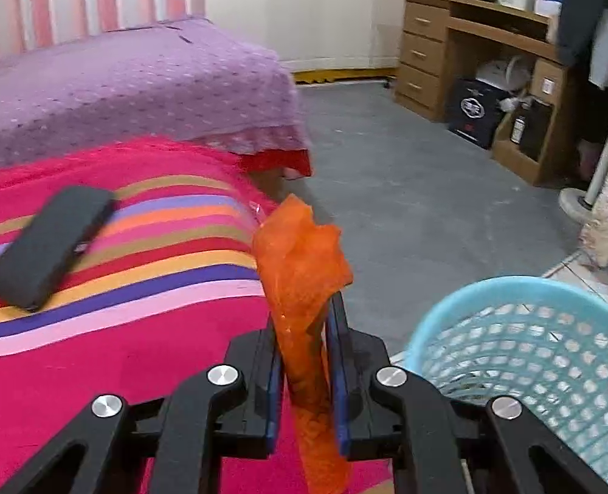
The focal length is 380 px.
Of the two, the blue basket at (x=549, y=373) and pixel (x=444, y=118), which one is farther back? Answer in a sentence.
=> Pixel (x=444, y=118) is further.
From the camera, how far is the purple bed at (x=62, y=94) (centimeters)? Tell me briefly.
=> Close to 81.5 cm.
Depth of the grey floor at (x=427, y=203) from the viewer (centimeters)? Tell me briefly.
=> About 131.9 cm from the camera.
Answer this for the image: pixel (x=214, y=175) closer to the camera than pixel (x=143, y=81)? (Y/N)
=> Y
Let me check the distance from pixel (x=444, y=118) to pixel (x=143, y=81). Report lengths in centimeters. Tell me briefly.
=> Looks like 167.4 cm.
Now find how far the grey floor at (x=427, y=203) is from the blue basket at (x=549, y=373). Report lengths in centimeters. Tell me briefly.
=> 105.9 cm or so.
